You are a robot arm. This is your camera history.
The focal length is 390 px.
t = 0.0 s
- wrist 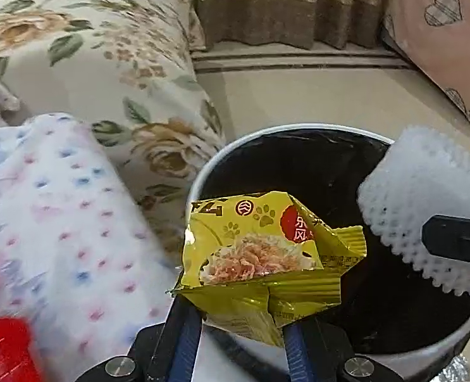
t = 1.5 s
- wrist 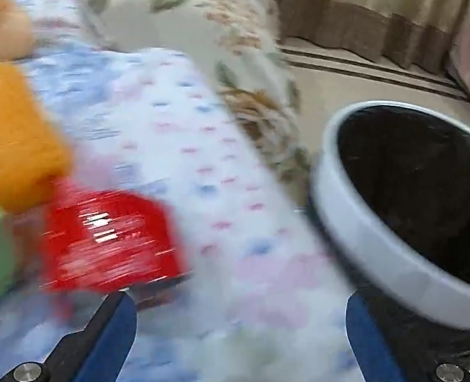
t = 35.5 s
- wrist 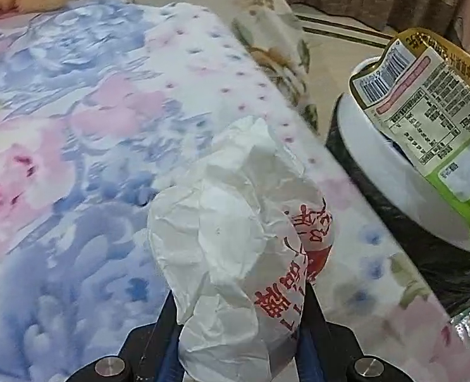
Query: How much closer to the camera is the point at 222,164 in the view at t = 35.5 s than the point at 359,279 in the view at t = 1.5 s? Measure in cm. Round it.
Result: 12 cm
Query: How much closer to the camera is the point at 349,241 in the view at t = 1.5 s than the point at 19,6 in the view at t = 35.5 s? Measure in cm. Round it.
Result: 13 cm
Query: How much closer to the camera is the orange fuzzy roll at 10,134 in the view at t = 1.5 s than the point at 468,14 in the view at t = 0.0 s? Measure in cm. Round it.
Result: 102 cm
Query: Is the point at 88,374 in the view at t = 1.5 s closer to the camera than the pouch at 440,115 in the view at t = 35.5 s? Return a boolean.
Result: true
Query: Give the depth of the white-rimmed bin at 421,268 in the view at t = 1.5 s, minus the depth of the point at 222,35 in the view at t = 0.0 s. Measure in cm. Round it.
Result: -155 cm
